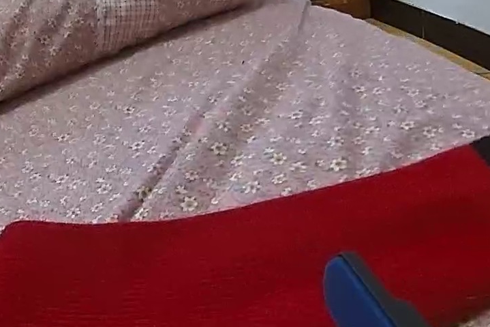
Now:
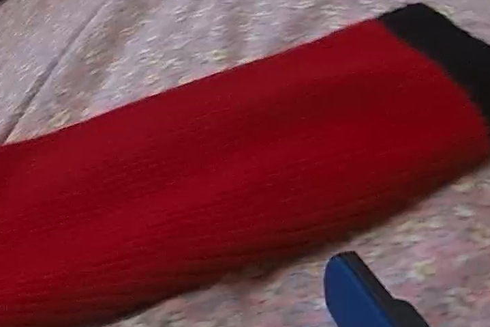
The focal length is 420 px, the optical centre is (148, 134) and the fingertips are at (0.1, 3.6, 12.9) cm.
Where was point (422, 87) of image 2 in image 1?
out of view
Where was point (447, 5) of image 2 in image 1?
out of view
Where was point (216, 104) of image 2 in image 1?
[341, 211]
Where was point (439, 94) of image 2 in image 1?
out of view
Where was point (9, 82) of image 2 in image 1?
[121, 157]
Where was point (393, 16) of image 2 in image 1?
[482, 143]
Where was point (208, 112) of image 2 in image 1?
[334, 217]
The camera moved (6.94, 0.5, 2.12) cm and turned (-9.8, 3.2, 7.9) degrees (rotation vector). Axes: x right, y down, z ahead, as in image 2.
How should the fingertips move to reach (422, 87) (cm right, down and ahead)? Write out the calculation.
Match in image 1: out of view, so can't triangulate
Estimated depth ≈ 15.1 cm
Right of the camera ≈ 11.7 cm
Down from the camera ≈ -2.0 cm
From the fingertips = (right, down, depth) − fingertips = (11.7, -2.0, 15.1) − (0.1, 3.6, 12.9) = (11.6, -5.6, 2.2) cm
Would closing now pinch that exact spot? no
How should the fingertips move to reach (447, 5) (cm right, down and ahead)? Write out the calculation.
Match in image 1: out of view, so can't triangulate
Estimated depth ≈ 20.0 cm
Right of the camera ≈ 18.3 cm
Down from the camera ≈ -7.9 cm
From the fingertips = (right, down, depth) − fingertips = (18.3, -7.9, 20.0) − (0.1, 3.6, 12.9) = (18.2, -11.5, 7.1) cm
Would closing now pinch that exact spot? no
